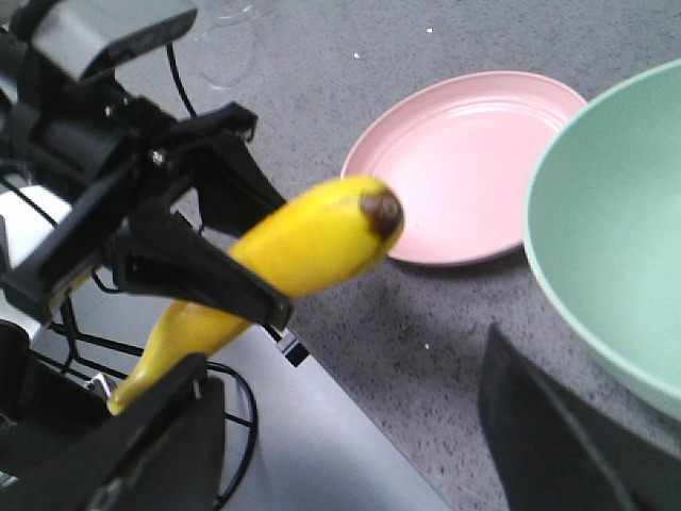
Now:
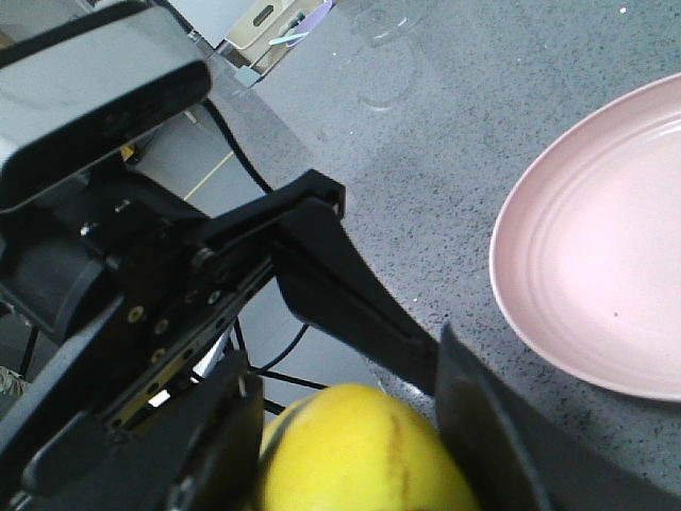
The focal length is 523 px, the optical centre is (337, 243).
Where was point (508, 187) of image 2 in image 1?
[348, 147]
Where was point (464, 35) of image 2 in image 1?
[312, 29]
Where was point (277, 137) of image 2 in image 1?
hidden
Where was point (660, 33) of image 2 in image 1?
[452, 50]
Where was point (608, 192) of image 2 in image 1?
[415, 152]
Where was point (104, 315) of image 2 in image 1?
[122, 168]
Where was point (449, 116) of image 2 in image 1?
[302, 92]
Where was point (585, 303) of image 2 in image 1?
hidden
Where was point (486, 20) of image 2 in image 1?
[330, 20]
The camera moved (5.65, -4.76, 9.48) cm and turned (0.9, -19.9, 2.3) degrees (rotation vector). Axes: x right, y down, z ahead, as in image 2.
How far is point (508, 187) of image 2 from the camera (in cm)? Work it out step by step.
Match in image 1: (348, 147)
Lens distortion: small
Without the rotation = (348, 147) rotated by (-0.9, 19.9, -2.3) degrees = (534, 145)
Parallax in y = 145 - 187 = -42 px
Pixels from centre = 145 - 243 = -98 px
Depth = (focal length * move down - pixels from centre * move ahead) / parallax = (523 * (-4.76) - (-98) * 9.48) / (-42) = (-2489.48 - (-929.04)) / (-42) = -1560.44 / (-42) = 37.2 cm
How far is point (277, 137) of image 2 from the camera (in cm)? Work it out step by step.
Match in image 1: hidden, so can't triangulate
Depth by eye: about 75.3 cm
